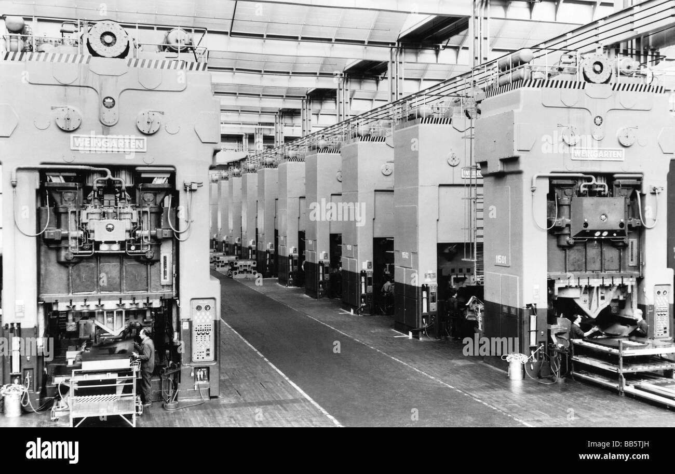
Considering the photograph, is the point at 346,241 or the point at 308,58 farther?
the point at 308,58

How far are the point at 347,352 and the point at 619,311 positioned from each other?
5.39 meters

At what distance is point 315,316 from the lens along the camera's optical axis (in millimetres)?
18141

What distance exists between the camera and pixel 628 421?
8.58 m

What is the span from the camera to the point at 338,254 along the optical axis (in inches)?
867

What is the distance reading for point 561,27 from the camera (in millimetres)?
20234

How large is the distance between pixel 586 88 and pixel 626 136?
1.10 meters

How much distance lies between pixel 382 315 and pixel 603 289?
783 centimetres

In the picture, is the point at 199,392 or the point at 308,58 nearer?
the point at 199,392

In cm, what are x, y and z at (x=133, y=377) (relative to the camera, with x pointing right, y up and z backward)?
(-275, -190, -855)

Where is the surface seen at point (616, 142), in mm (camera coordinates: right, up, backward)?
(4852, 1643, -11023)

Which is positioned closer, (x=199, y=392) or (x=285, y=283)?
(x=199, y=392)

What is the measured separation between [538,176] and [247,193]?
851 inches

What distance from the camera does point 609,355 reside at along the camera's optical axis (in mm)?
10461

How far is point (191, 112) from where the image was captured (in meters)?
9.58

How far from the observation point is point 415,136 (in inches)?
577

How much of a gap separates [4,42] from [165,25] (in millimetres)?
9147

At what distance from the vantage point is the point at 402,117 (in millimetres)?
16797

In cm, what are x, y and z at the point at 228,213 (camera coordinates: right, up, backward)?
(-633, 136, -3688)

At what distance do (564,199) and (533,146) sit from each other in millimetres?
1125
